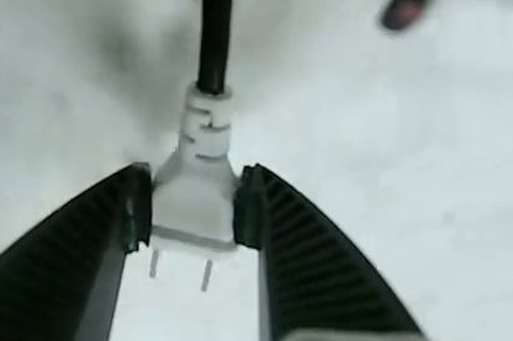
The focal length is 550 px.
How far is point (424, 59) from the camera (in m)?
0.13
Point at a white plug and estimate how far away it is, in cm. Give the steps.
Pixel: (195, 186)
Edges: (154, 186), (235, 187)
Size in the image = √((235 − 154)² + (187 − 186)²) = 81 px
Physical size ≈ 1.8 cm
Distance from the camera = focal length × physical size / size in the image = 550 × 1.8 / 81 = 12.2 cm
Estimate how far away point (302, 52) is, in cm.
12.8
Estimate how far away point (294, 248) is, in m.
0.10
